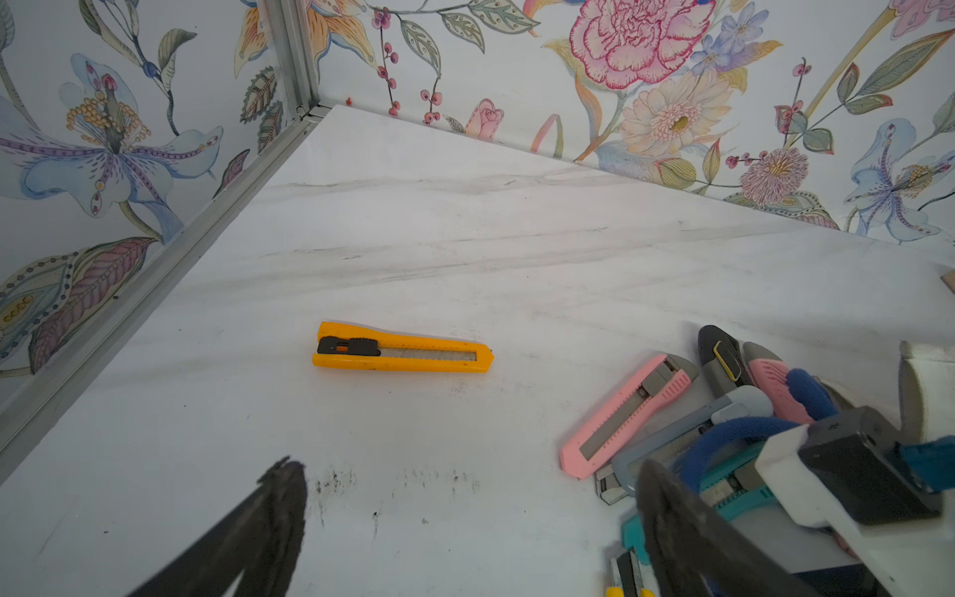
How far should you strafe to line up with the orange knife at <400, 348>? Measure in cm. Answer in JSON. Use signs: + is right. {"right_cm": -5.9}
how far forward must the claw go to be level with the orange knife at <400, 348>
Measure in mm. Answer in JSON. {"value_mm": 159}
